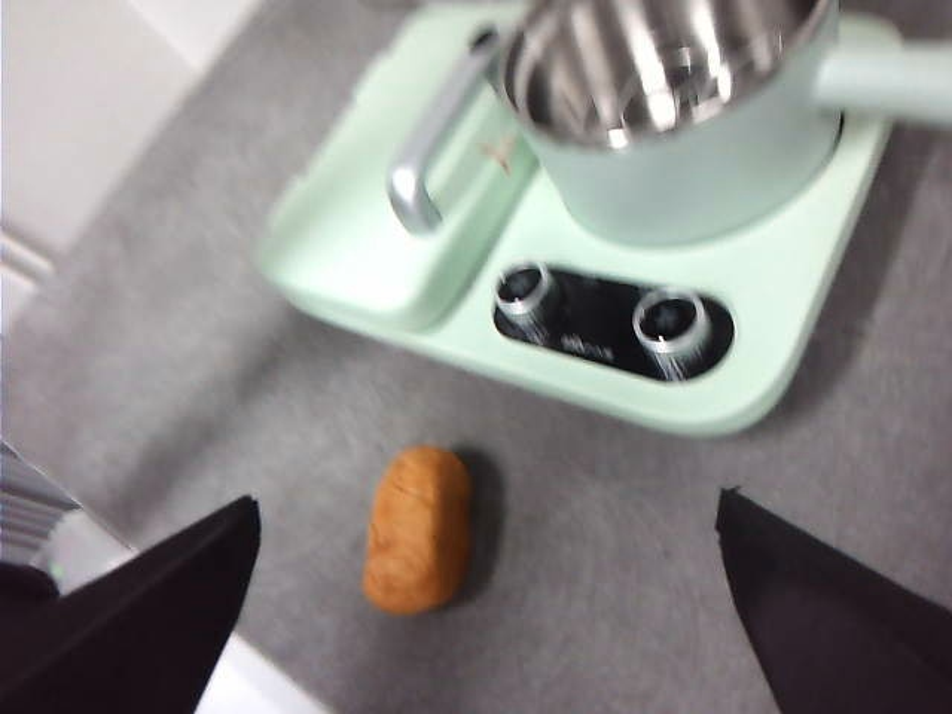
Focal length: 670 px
Side to side, the width of the potato is about six centimetres.
The camera sees the potato at a depth of thirty-five centimetres.
At full length, the potato measures close to nine centimetres.
